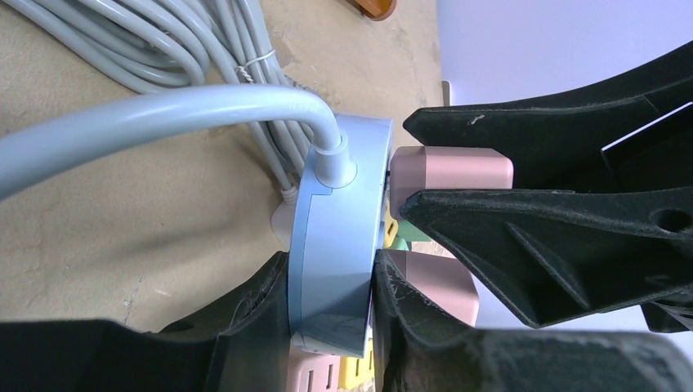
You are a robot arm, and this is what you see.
- Is the separation between the spot at pixel (x=113, y=276) and the camera under 40 centimeters?
= Yes.
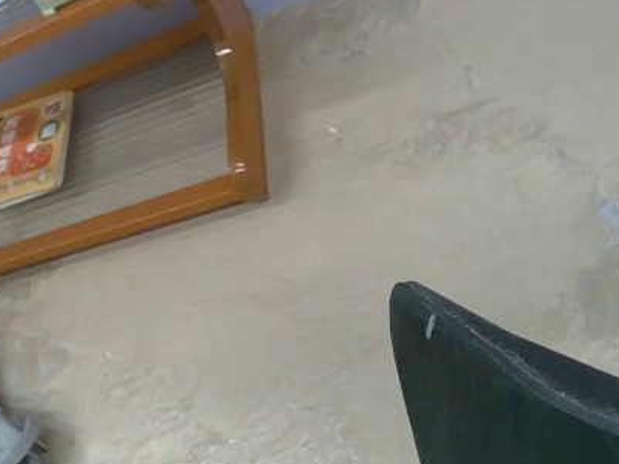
- Is the separation between the spot at pixel (x=413, y=159) and the camera under 30 centimeters?
= No.
